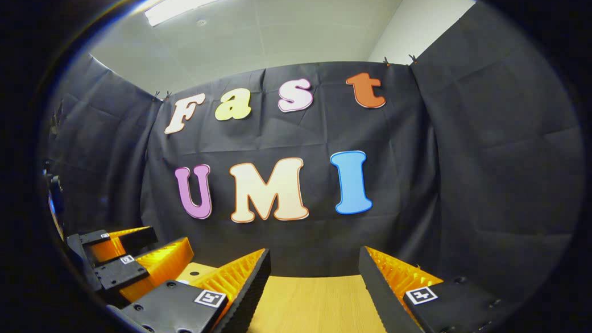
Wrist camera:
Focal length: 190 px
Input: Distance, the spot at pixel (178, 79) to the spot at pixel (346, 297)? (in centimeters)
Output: 322.4 centimeters
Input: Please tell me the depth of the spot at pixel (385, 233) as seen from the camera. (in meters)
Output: 0.667 meters
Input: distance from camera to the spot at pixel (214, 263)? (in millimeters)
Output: 765 millimeters
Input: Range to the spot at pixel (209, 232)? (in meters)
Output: 0.794 meters
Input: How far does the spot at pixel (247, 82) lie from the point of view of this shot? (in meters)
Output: 0.975 meters
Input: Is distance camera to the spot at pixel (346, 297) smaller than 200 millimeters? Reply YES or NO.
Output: NO
